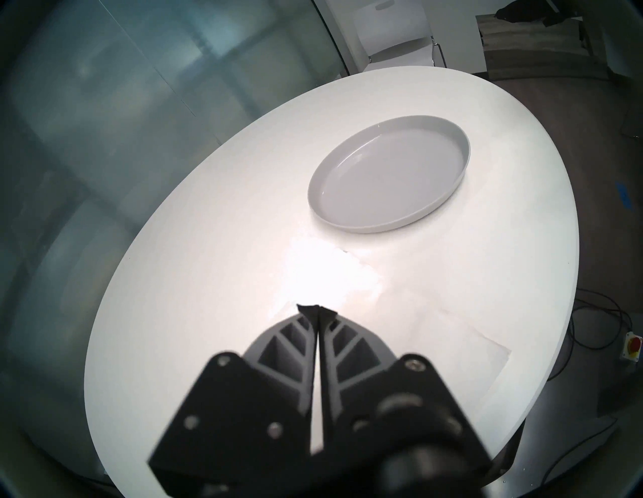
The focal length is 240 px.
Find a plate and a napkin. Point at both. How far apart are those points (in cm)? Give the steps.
Plate: at (386, 173), depth ≈ 28.0 cm
Napkin: at (444, 348), depth ≈ 15.3 cm
Offset in the image plane ≈ 15.2 cm
Depth offset = 28.0 - 15.3 = 12.7 cm
Distance = sqrt(offset in the image plane^2 + depth offset^2) = sqrt(15.2^2 + 12.7^2) = 19.8 cm
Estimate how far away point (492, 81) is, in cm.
151.6
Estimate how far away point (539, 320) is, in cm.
13.2
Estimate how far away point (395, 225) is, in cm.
22.0
